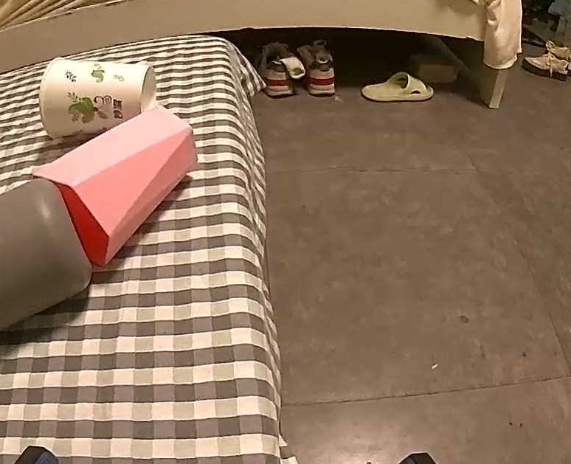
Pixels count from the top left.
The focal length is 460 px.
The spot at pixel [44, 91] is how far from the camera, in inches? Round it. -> approx. 12 inches
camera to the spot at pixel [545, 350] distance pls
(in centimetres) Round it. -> approx. 80 centimetres
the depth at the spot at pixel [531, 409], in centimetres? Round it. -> approx. 71 centimetres
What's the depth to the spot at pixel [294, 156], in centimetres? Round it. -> approx. 117 centimetres
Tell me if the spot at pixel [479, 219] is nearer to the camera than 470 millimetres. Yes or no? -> no
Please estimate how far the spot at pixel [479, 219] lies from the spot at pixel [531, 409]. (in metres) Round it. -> approx. 0.48 metres
